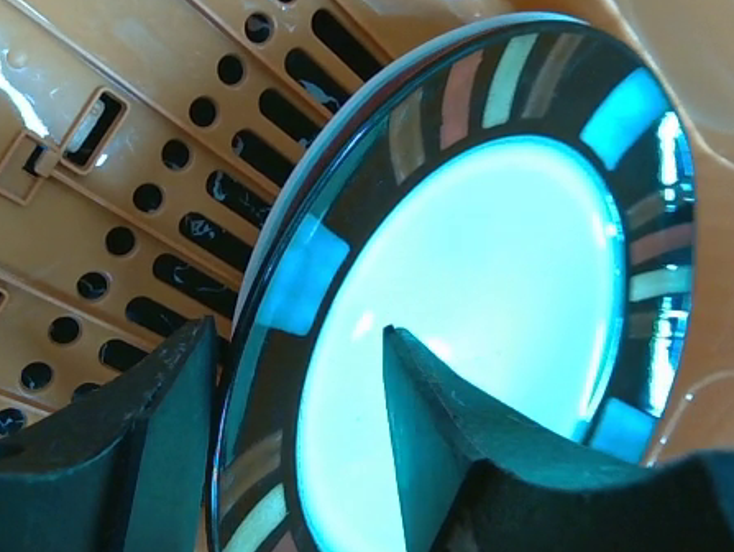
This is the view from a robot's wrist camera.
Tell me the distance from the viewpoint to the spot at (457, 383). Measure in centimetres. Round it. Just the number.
11
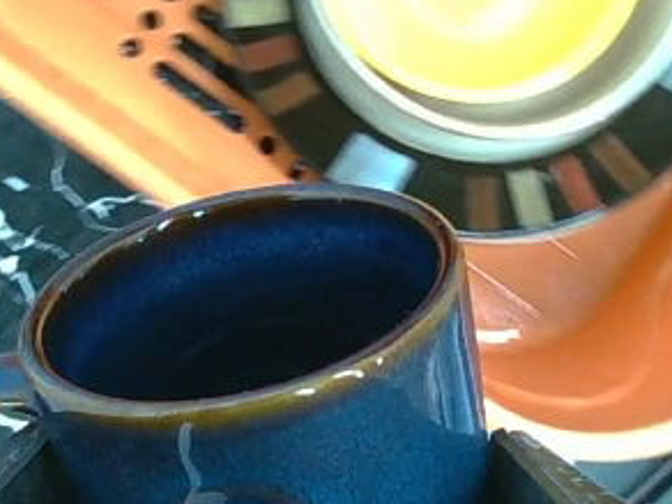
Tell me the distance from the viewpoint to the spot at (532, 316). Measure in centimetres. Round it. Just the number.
43
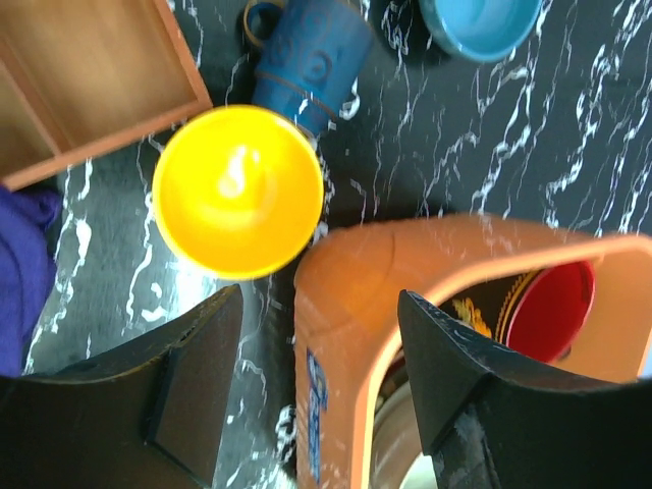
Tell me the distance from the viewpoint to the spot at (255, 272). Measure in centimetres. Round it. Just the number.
27
